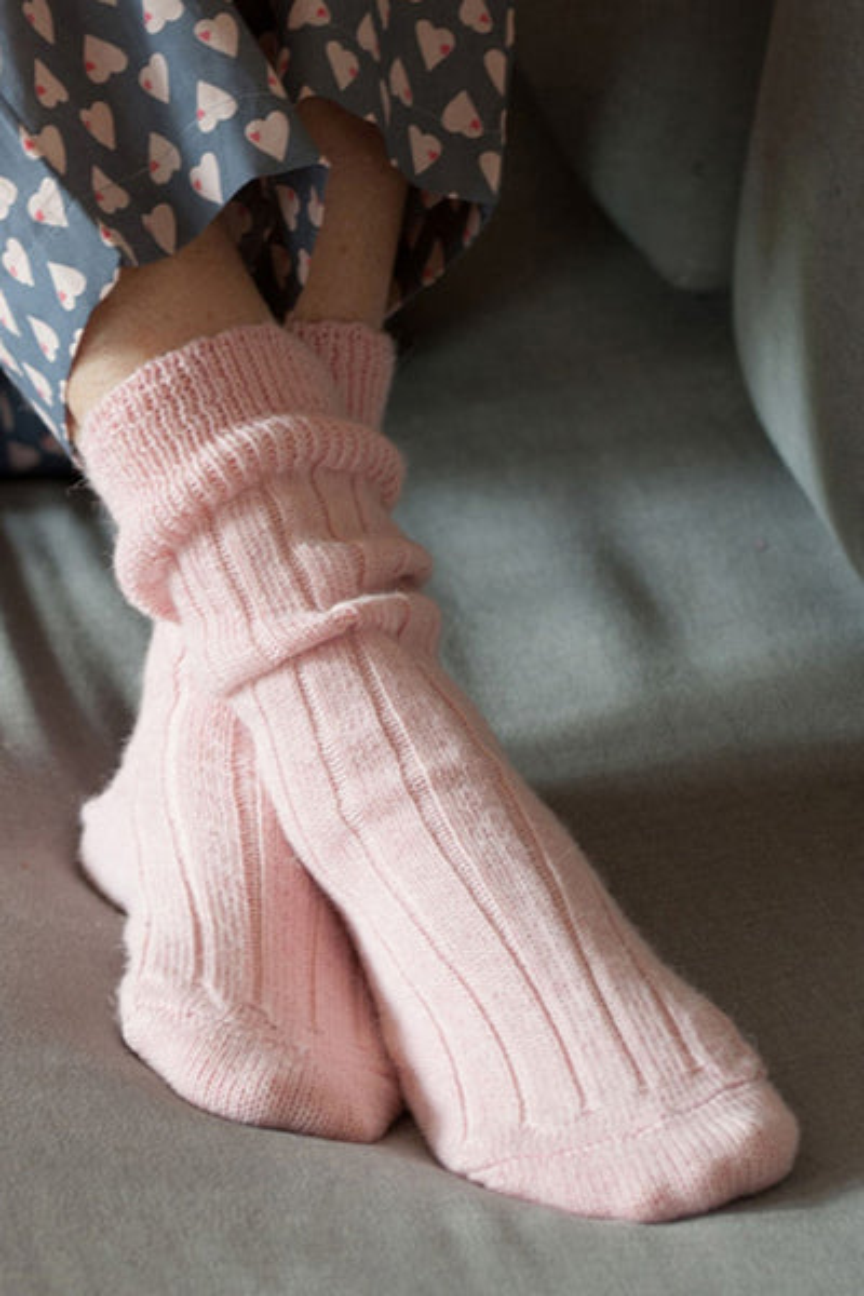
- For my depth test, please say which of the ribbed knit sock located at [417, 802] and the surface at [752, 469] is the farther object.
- The surface at [752, 469].
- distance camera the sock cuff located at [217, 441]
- Approximately 34.0 inches.
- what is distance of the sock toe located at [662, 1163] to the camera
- Approximately 31.7 inches.
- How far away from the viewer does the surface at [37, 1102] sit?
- Approximately 31.8 inches.
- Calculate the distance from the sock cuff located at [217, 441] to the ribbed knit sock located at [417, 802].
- Approximately 5.3 inches.
